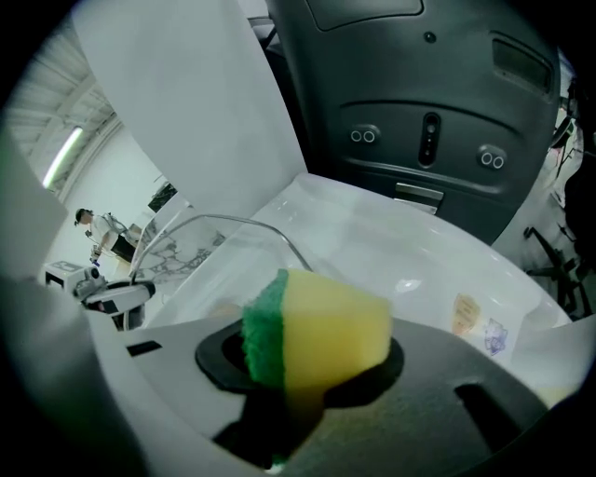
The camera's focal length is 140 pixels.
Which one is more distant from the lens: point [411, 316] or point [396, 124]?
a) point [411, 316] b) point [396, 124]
b) point [396, 124]
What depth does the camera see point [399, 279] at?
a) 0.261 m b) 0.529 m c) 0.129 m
c) 0.129 m
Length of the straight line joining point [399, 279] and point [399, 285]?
0.006 m.
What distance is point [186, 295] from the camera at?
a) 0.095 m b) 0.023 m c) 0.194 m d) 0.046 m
c) 0.194 m
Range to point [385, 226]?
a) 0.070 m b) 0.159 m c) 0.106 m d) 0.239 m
b) 0.159 m
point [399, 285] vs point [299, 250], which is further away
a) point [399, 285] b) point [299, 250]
b) point [299, 250]
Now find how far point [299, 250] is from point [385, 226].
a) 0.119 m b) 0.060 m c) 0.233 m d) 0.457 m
a) 0.119 m
